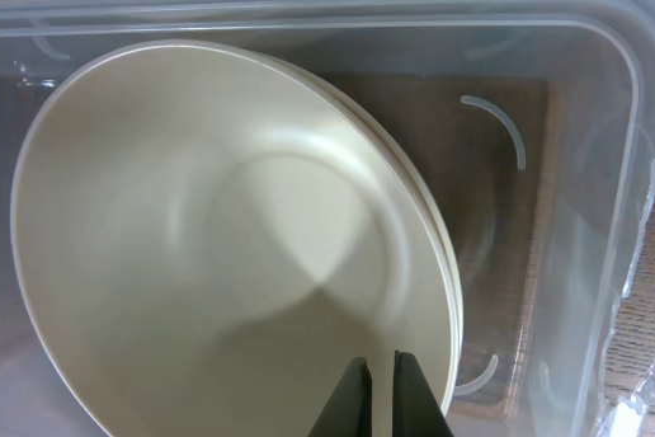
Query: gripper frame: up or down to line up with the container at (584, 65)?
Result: Up.
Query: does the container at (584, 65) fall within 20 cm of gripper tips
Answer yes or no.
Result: Yes.
